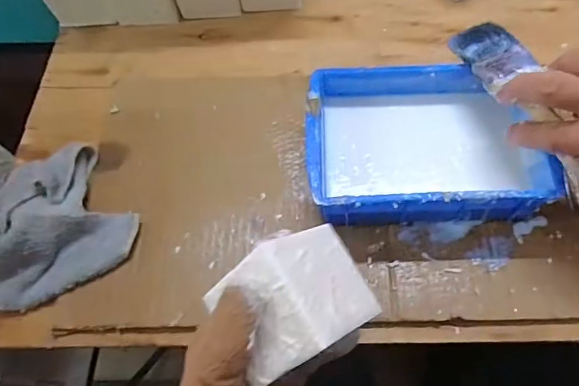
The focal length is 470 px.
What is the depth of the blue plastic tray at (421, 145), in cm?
42.0
